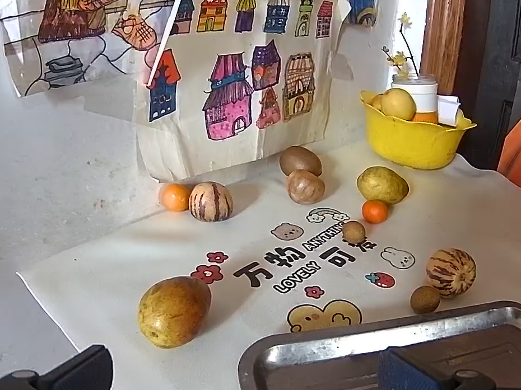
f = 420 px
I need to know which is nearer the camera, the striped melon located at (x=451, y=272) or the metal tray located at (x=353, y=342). The closer one is the metal tray.
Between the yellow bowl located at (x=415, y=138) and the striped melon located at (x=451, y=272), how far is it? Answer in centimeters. About 33 cm.
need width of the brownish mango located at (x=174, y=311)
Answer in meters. roughly 0.05 m
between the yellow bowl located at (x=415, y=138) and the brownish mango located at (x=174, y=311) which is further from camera My answer is the yellow bowl.
